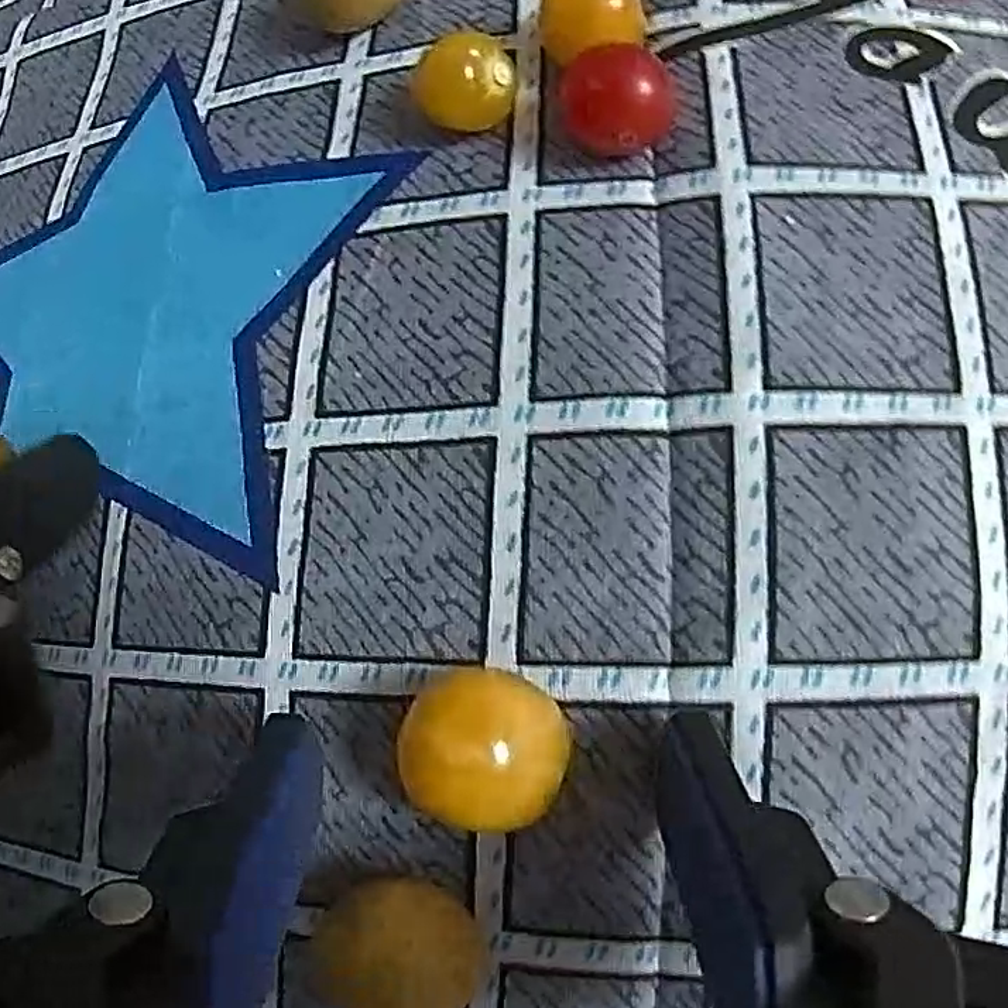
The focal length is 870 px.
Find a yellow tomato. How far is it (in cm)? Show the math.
Pixel: (482, 748)
Edge pixels: (400, 721), (565, 781)
Size in the image = √((565 − 400)² + (781 − 721)²) = 176 px
True size ≈ 2.5 cm
Depth = focal length × true size / size in the image = 870 × 2.5 / 176 = 12.4 cm
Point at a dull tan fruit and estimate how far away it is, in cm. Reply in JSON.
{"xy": [397, 953], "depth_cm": 11.1}
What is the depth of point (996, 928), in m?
0.107
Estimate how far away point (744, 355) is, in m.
0.136
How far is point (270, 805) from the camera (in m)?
0.091
